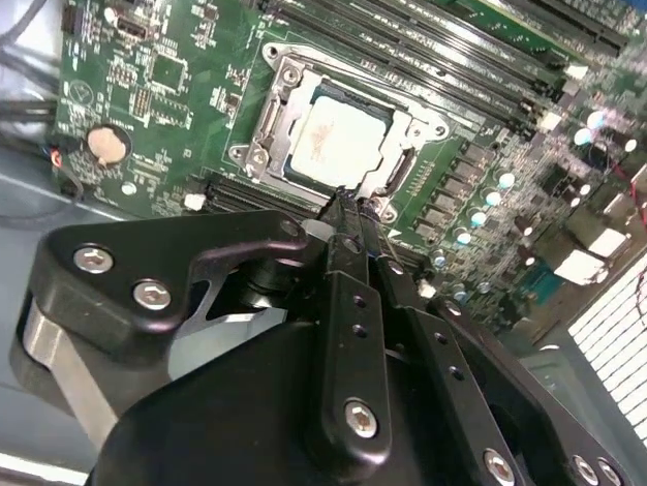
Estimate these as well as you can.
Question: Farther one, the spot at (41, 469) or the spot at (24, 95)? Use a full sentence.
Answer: Ranking the spot at (41, 469) and the spot at (24, 95) by depth, the farther comes out as the spot at (24, 95).

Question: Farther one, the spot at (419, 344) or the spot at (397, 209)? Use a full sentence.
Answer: Ranking the spot at (419, 344) and the spot at (397, 209) by depth, the farther comes out as the spot at (397, 209).

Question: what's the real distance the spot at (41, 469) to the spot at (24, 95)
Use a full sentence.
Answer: The estimated distance from the spot at (24, 95) to the spot at (41, 469) is 20.1 centimeters.

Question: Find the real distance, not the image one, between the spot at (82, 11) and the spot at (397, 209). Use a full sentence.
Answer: Going straight from the spot at (82, 11) to the spot at (397, 209) covers 18.7 centimeters.

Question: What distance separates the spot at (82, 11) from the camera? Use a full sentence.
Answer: The image puts the spot at (82, 11) at a depth of 18.8 centimeters.

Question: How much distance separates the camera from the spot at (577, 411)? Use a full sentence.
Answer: Along the camera's viewing axis, the spot at (577, 411) is 20.3 centimeters out.

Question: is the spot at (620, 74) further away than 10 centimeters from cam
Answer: Yes.

